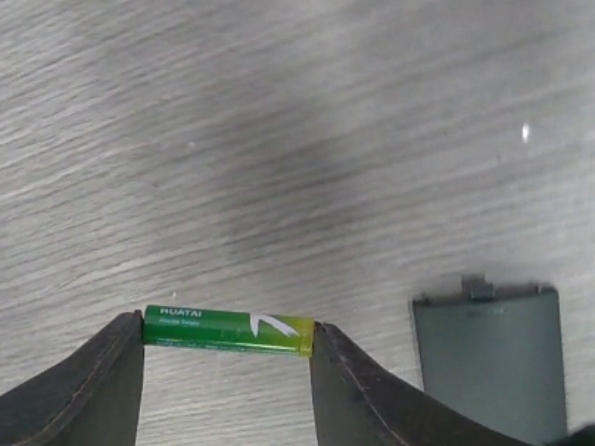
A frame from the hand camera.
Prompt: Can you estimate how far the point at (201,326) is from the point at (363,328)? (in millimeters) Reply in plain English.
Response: It's about 57 mm.

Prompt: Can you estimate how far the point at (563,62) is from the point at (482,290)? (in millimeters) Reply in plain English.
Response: It's about 62 mm.

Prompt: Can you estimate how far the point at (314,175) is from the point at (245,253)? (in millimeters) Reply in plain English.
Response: It's about 32 mm.

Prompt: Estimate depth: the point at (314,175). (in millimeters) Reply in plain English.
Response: Estimated at 169 mm.

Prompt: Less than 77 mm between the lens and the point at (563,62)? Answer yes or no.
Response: no

